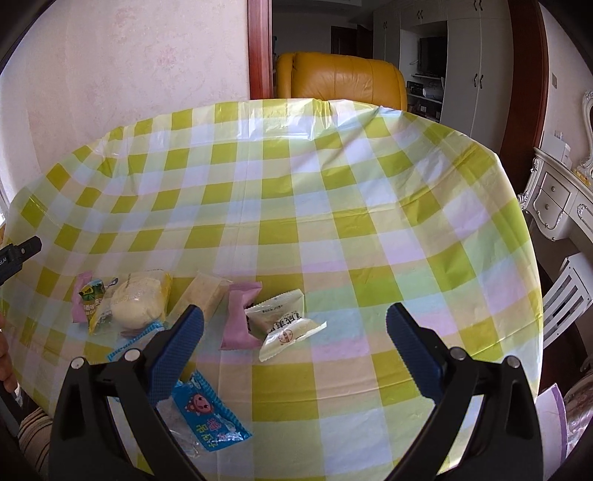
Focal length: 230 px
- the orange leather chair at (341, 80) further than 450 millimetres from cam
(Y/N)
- Y
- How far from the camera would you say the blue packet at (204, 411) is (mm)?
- 128 millimetres
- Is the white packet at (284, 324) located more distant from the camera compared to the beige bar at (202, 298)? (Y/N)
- N
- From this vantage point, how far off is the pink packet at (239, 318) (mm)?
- 194 millimetres
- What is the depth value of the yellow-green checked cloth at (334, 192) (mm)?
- 373 millimetres
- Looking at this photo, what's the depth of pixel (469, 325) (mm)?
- 196 millimetres
